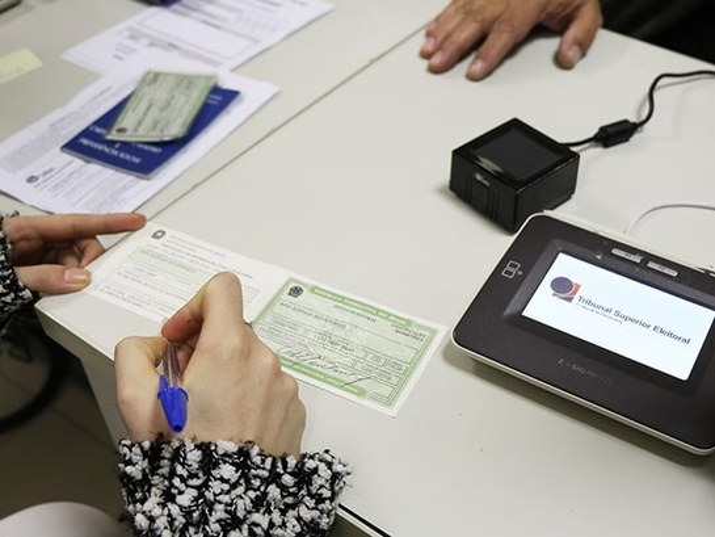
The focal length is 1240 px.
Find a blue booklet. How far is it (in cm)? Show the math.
Pixel: (142, 151)
Edge pixels: (62, 150), (238, 95)
Span in the image = √((238 - 62)² + (150 - 95)²) = 184 px
Physical span ≈ 12.3 cm
Depth = focal length · physical span / span in the image = 1240 · 12.3 / 184 = 82.9 cm
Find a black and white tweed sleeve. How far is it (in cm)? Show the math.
Pixel: (228, 489)
Edge pixels: (121, 481), (339, 494)
Span in the image = √((339 - 121)² + (494 - 481)²) = 218 px
Physical span ≈ 10.7 cm
Depth = focal length · physical span / span in the image = 1240 · 10.7 / 218 = 60.9 cm
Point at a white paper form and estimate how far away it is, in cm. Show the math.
Pixel: (277, 315)
Edge pixels: (109, 252), (421, 368)
Span in the image = √((421 - 109)² + (368 - 252)²) = 333 px
Physical span ≈ 18.9 cm
Depth = focal length · physical span / span in the image = 1240 · 18.9 / 333 = 70.4 cm
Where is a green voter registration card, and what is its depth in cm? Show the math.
Pixel: (162, 107)
Edge pixels: (106, 138), (215, 75)
Span in the image = √((215 - 106)² + (138 - 75)²) = 126 px
Physical span ≈ 8.7 cm
Depth = focal length · physical span / span in the image = 1240 · 8.7 / 126 = 85.6 cm
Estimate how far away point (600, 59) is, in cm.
88.3
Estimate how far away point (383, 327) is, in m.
0.694
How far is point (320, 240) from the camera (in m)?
0.748
